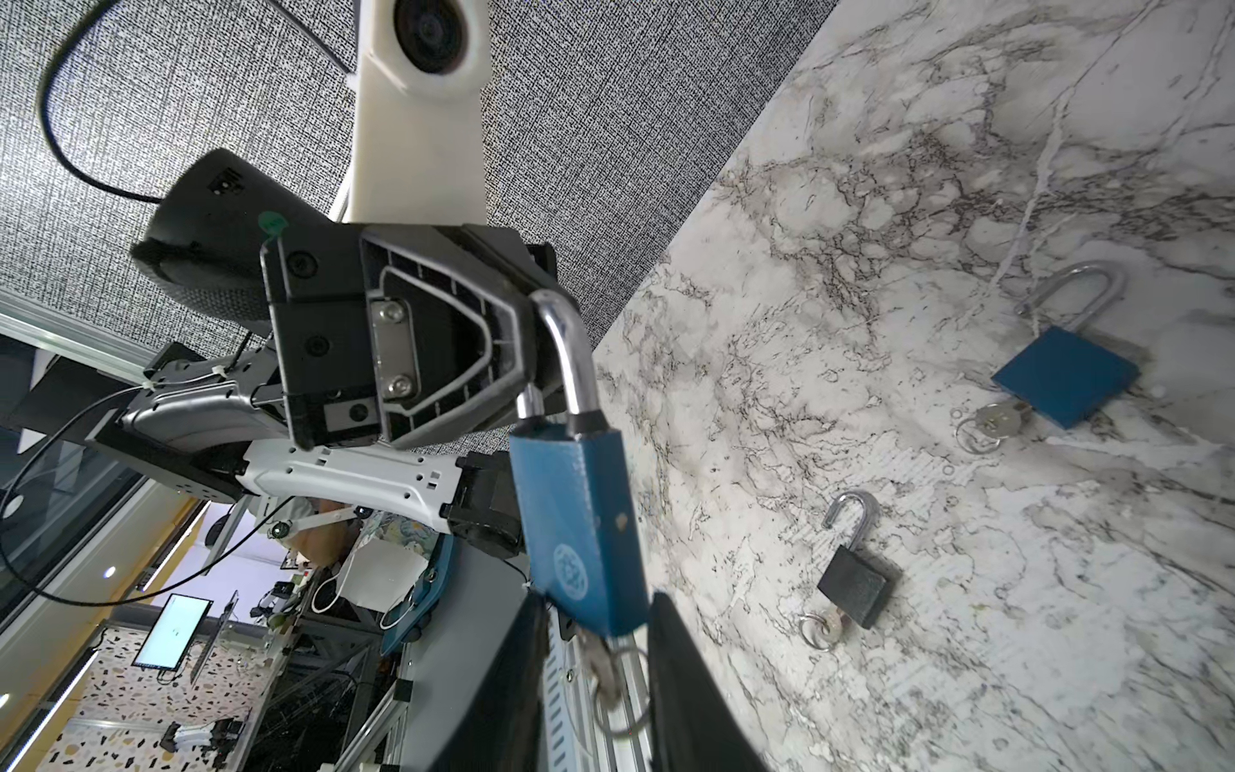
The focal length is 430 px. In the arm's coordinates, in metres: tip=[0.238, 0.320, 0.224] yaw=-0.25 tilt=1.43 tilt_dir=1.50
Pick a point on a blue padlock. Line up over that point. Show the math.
Blue padlock: at (581, 522)
Going straight down, the gripper lands at: (989, 753)
Gap right in the picture ≈ 0.019 m (as if seen from straight overhead; perspective puts the point's pixel left of the landing spot)
Gap up in the picture ≈ 0.005 m
Picture right, in the arm's axes = (cos(yaw), sin(yaw)) = (cos(-0.25), sin(-0.25)) = (0.969, -0.247)
Picture up, in the arm's axes = (-sin(yaw), cos(yaw)) = (0.247, 0.969)
Move = gap right × picture right + gap up × picture up = 0.019 × (0.969, -0.247) + 0.005 × (0.247, 0.969) = (0.020, 0.000) m
Target = tip + move = (0.238, 0.320) + (0.020, 0.000) = (0.258, 0.320) m
Distance to move = √(0.020² + 0.000²) = 0.02000 m
Already lined up (within 0.02 m)? 0.02000 ≥ 0.02, so no
